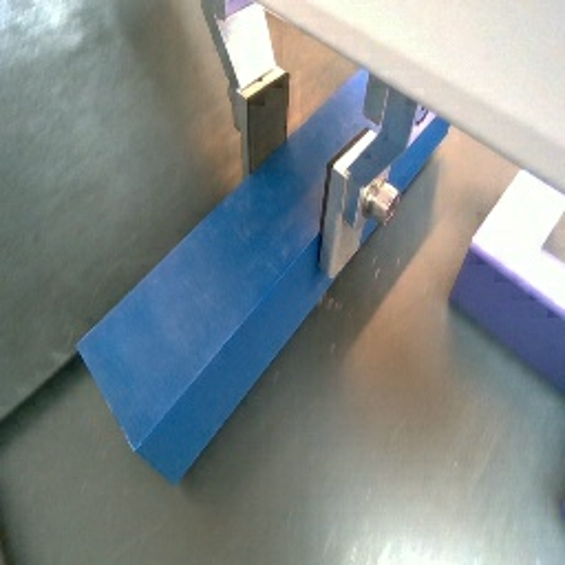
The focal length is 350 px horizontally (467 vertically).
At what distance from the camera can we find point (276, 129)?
0.166m

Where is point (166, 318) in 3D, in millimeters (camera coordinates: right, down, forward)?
(-41, 10, 130)

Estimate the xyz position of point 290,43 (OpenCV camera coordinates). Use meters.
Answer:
(0.008, -0.105, 0.198)

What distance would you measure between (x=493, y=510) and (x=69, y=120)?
20.6 centimetres

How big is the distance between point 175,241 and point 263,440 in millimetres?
83

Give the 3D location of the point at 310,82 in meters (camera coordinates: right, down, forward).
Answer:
(0.020, -0.090, 0.204)

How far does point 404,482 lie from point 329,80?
0.171 m

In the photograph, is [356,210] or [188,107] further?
[188,107]

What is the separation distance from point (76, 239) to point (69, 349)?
3.7 cm

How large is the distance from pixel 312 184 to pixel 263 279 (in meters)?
0.046

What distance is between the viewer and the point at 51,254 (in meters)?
0.148

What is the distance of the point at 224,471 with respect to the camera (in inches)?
5.26

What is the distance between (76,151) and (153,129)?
0.035 meters

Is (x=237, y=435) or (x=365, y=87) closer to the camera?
(x=237, y=435)

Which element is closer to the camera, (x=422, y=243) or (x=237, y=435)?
(x=237, y=435)

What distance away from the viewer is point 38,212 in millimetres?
147

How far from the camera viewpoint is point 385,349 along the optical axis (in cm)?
15.2

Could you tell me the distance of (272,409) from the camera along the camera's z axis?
0.144 metres

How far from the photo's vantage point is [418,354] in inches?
5.90

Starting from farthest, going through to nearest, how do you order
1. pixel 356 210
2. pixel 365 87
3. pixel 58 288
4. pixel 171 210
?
pixel 365 87
pixel 171 210
pixel 58 288
pixel 356 210

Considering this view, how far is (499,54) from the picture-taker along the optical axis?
5.7 cm

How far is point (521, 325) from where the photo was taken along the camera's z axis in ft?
0.447

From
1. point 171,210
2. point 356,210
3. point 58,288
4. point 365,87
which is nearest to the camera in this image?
point 356,210
